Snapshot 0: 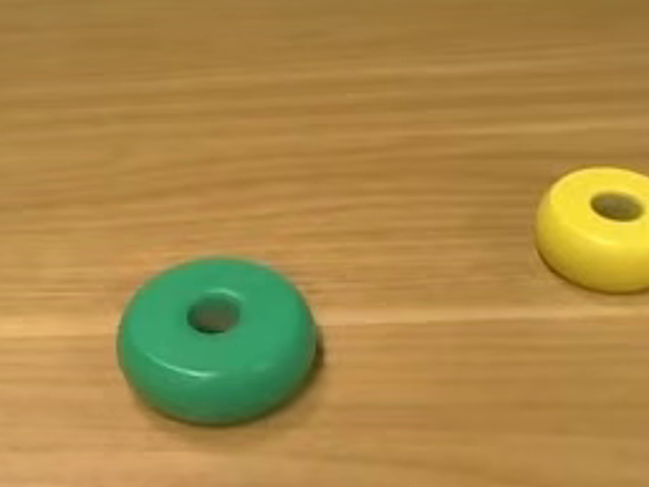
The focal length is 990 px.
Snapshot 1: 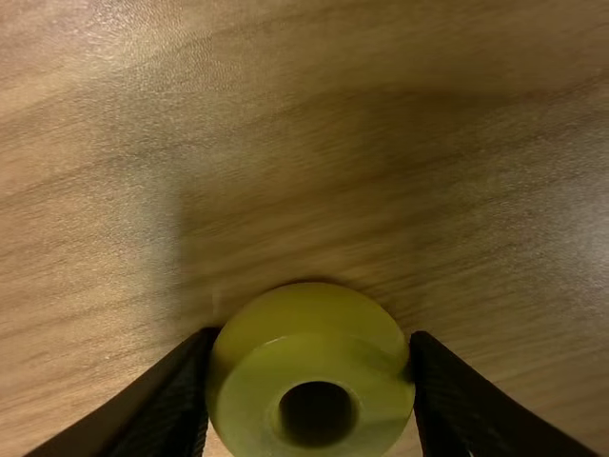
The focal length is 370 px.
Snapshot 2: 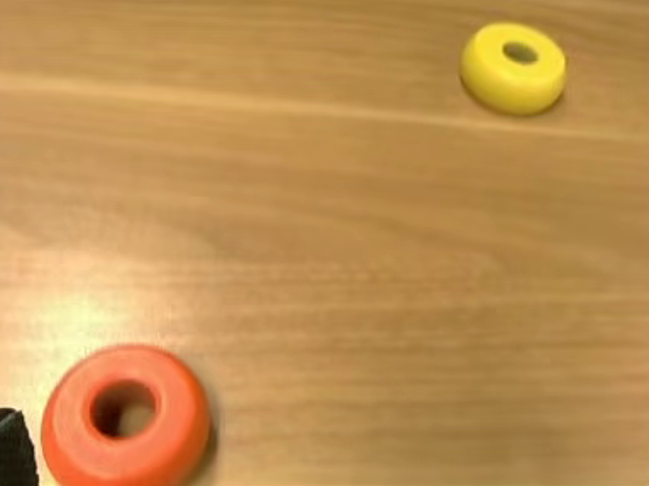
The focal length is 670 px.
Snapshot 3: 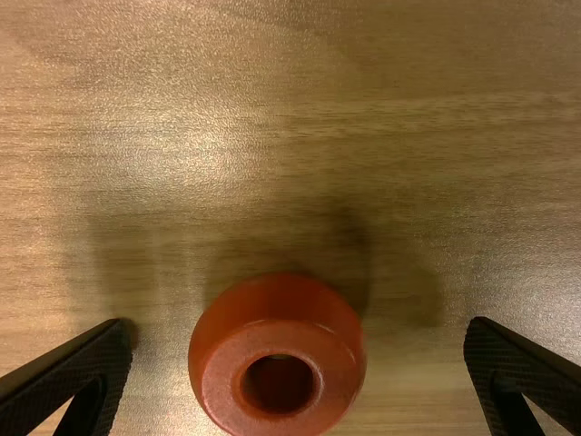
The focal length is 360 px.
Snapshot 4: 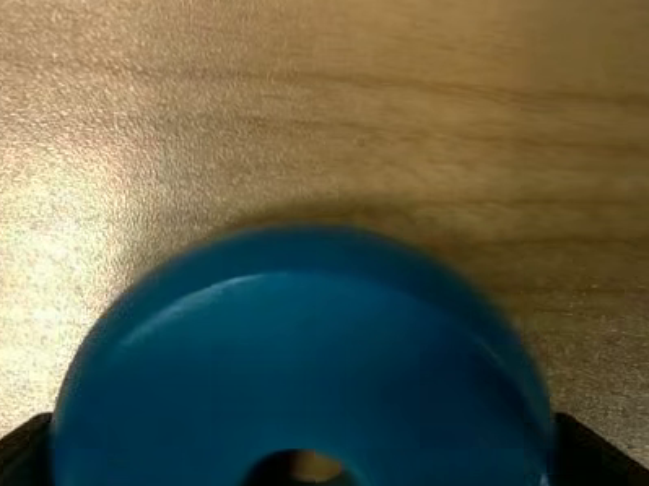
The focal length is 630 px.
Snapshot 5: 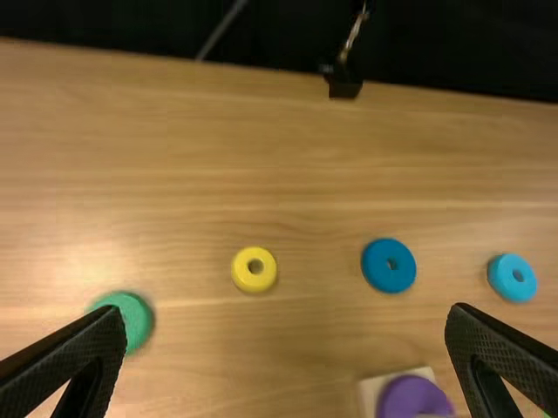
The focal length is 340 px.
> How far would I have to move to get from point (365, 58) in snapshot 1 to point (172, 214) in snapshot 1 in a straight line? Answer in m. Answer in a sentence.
A string stretched from point (365, 58) in snapshot 1 to point (172, 214) in snapshot 1 would measure 0.051 meters.
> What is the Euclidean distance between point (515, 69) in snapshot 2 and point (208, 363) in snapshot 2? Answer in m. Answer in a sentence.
The estimated distance from point (208, 363) in snapshot 2 to point (515, 69) in snapshot 2 is 0.184 meters.
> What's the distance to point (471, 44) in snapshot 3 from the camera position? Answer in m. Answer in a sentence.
The distance between the lens and point (471, 44) in snapshot 3 is 0.077 meters.
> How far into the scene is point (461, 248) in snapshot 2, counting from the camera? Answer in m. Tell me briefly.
Point (461, 248) in snapshot 2 is at a depth of 0.247 meters.
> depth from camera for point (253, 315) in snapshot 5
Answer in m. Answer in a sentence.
The z-distance from the camera to point (253, 315) in snapshot 5 is 0.350 meters.
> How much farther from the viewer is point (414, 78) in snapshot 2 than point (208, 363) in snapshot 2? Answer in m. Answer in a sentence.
The depth offset of point (414, 78) in snapshot 2 relative to point (208, 363) in snapshot 2 is 0.098 meters.
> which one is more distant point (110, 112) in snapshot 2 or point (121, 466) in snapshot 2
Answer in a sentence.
Between point (110, 112) in snapshot 2 and point (121, 466) in snapshot 2, the one lying at greater depth is point (110, 112) in snapshot 2.
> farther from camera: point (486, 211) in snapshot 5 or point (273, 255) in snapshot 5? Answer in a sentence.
Between point (486, 211) in snapshot 5 and point (273, 255) in snapshot 5, the object deeper in the scene is point (486, 211) in snapshot 5.
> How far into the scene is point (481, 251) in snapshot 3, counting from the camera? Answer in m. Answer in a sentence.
The camera is separated from point (481, 251) in snapshot 3 by 0.094 meters.
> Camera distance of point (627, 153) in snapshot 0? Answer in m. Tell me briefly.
Point (627, 153) in snapshot 0 sits 0.388 meters from the camera.
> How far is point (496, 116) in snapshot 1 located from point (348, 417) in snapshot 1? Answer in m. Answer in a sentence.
A string stretched from point (496, 116) in snapshot 1 to point (348, 417) in snapshot 1 would measure 0.071 meters.
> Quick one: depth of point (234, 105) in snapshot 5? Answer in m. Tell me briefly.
Point (234, 105) in snapshot 5 is at a depth of 0.477 meters.
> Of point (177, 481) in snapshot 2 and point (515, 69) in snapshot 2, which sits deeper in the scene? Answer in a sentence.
Of point (177, 481) in snapshot 2 and point (515, 69) in snapshot 2, the more remote from the camera is point (515, 69) in snapshot 2.
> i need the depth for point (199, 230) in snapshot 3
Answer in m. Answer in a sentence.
The estimated depth of point (199, 230) in snapshot 3 from the camera is 0.087 meters.
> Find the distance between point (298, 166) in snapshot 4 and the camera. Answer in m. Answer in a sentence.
Judging by eye, point (298, 166) in snapshot 4 is 0.087 meters from the camera.
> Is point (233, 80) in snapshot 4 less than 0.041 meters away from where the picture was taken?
no
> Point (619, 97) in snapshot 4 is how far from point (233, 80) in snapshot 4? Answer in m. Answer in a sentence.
The actual distance between point (233, 80) in snapshot 4 and point (619, 97) in snapshot 4 is close to 0.052 meters.
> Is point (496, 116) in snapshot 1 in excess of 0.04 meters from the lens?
yes
